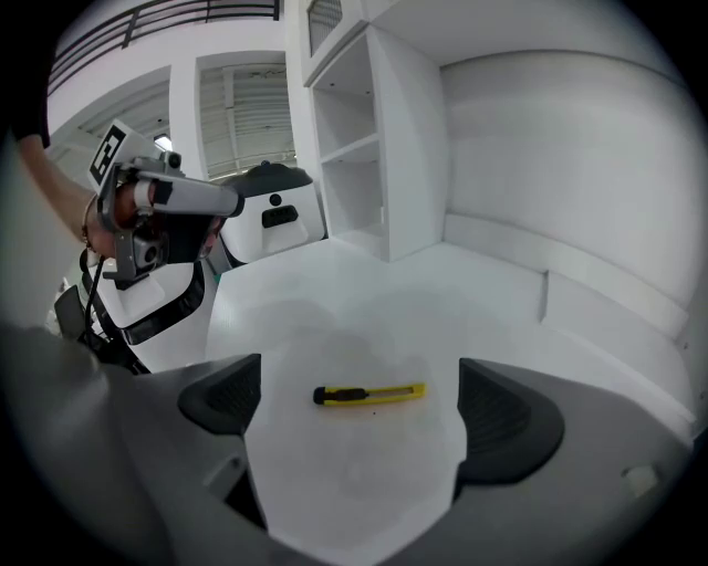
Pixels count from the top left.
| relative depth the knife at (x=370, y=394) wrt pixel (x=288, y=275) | -0.227 meters |
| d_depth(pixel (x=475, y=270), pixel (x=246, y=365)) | 0.224 meters |
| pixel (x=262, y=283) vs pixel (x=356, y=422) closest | pixel (x=356, y=422) |
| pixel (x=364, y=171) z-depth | 0.518 meters |
